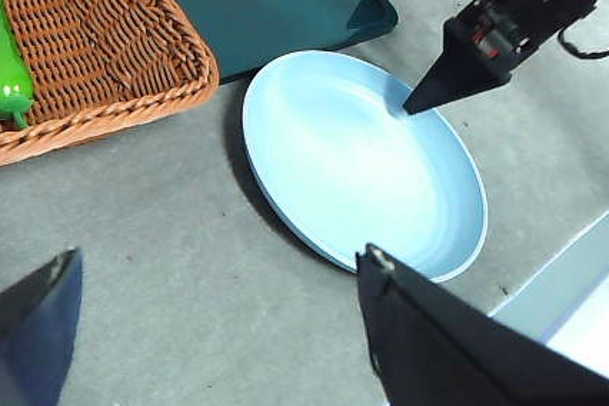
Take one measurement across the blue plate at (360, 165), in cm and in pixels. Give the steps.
True size: about 19.6 cm
Edges: (254, 76), (470, 264)
Apparent size = sqrt((470 - 254)^2 + (264 - 76)^2) = 286 px
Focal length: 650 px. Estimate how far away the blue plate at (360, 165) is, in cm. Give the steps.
Distance = focal length * true size / apparent size = 650 * 19.6 / 286 = 44.5 cm
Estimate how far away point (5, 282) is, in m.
0.33
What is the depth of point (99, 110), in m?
0.34
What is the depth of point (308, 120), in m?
0.49
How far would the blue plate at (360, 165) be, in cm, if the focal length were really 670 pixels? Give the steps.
Distance = focal length * true size / apparent size = 670 * 19.6 / 286 = 45.9 cm
